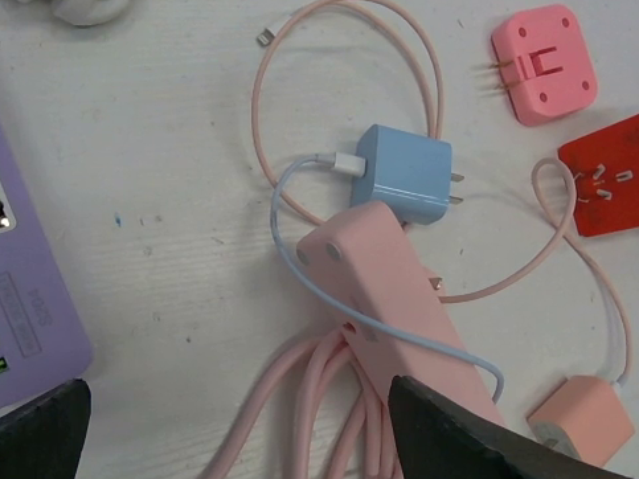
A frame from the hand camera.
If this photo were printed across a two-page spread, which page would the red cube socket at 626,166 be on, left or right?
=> right
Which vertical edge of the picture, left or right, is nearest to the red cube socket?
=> right
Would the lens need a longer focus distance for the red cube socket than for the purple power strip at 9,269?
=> yes
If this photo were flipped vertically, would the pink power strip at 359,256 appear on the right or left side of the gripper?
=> right
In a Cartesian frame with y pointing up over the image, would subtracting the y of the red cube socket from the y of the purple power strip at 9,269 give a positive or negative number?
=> negative
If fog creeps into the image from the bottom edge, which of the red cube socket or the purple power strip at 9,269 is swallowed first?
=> the purple power strip
